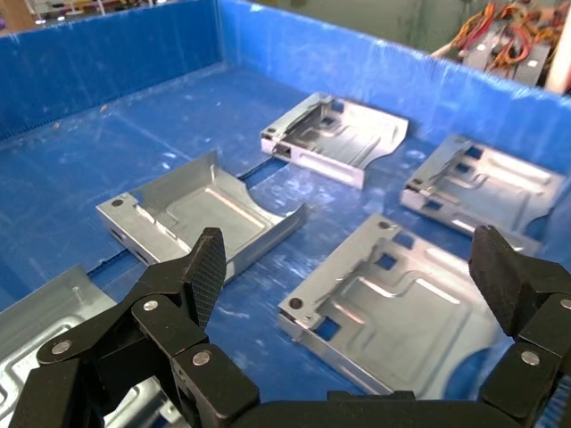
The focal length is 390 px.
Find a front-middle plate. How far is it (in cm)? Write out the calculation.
Location: (401, 302)
Edges: (331, 254), (452, 371)
Span in the image = sqrt((452 - 331)**2 + (371 - 254)**2) = 168 px
Real span ~ 10.2 cm
Distance from the camera = focal length * real span / span in the image = 390 * 10.2 / 168 = 23.7 cm
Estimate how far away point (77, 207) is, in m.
0.32
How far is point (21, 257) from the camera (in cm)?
27.9
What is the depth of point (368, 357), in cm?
23.1
